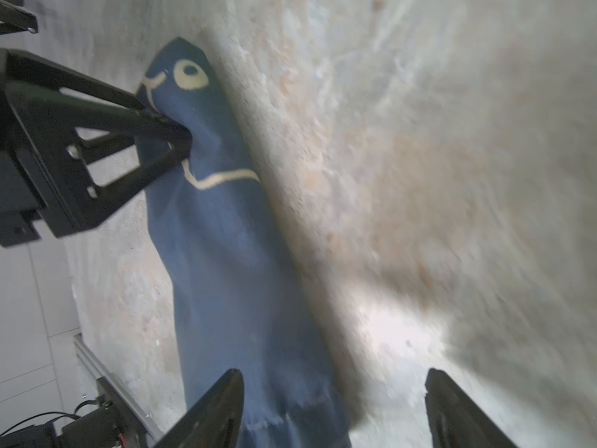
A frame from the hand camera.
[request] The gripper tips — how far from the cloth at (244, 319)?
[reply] Approximately 6.1 cm
